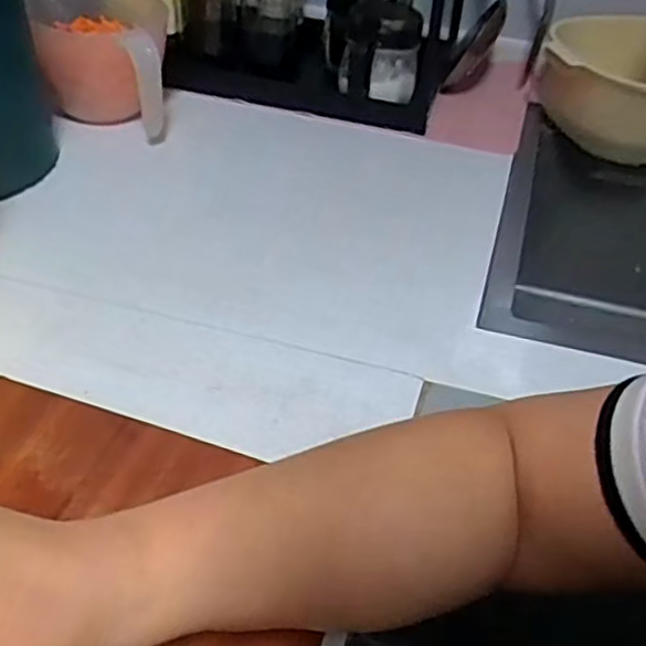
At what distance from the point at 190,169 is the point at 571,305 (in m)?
0.512

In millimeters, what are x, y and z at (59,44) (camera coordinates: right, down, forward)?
(-247, -259, 713)

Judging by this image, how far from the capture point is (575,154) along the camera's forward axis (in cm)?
85.2

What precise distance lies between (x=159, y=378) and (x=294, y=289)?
13.8cm

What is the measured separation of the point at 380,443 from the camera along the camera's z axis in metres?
0.354

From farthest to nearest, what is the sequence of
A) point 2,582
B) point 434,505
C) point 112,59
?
point 112,59 → point 434,505 → point 2,582

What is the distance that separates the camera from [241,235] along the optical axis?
64.2 cm

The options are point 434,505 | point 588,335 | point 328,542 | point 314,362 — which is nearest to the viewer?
point 328,542

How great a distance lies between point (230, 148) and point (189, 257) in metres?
0.197

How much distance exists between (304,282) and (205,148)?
0.813 ft

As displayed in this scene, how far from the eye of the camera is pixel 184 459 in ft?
1.339

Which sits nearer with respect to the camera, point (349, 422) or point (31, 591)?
point (31, 591)

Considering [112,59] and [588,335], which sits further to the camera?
[588,335]

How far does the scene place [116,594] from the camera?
0.247m

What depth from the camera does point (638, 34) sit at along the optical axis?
2.781 ft

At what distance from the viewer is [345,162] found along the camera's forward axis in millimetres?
752

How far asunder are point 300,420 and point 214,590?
0.686 feet

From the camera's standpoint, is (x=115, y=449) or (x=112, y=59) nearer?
(x=115, y=449)

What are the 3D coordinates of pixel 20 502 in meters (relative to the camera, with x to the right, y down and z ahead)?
(-0.157, 0.094, 0.381)

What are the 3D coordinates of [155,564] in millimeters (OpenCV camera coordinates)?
(-60, 86, 259)

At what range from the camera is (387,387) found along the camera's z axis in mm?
504

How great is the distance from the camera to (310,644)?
1.094 feet

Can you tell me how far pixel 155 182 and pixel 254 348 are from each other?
0.835ft
